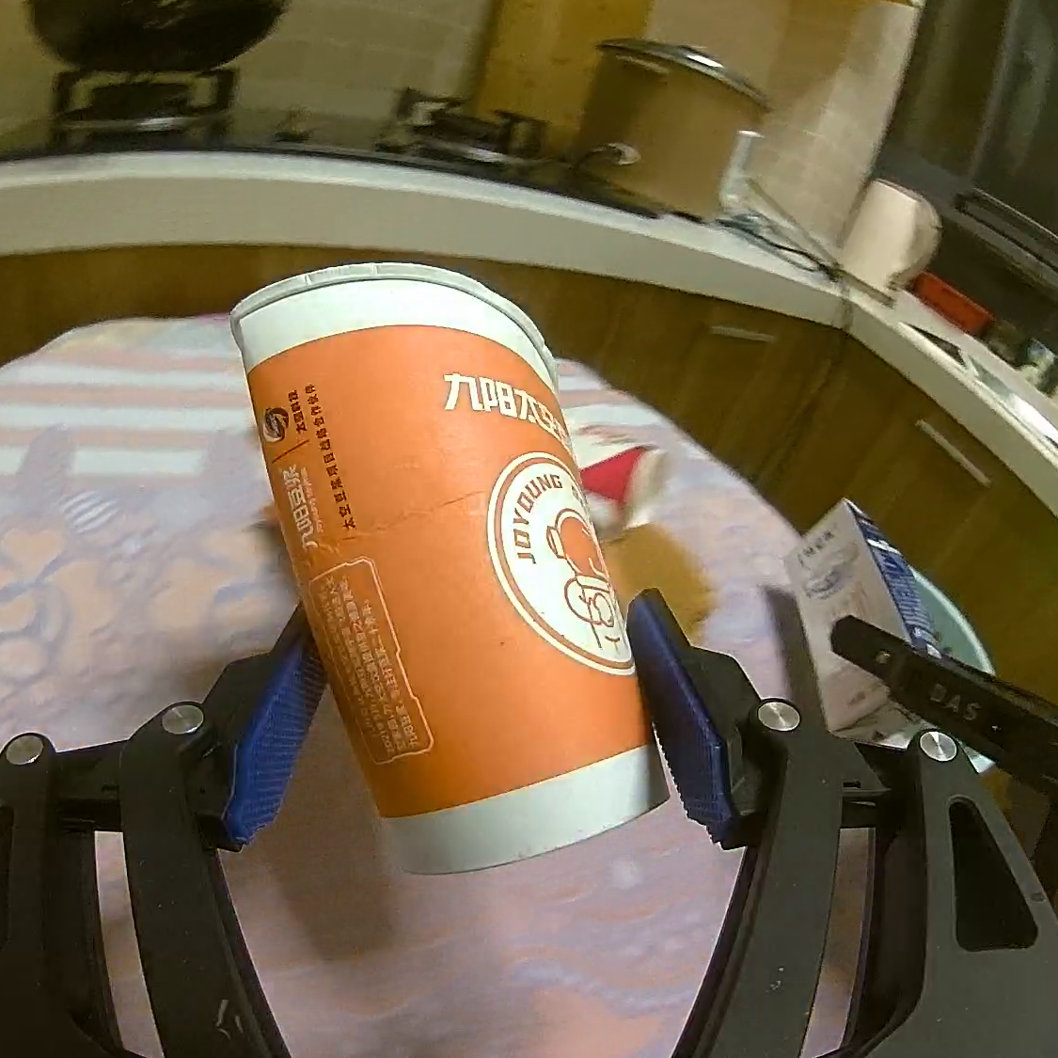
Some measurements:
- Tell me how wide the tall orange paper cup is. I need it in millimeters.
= 55
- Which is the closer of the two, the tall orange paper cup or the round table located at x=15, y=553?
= tall orange paper cup
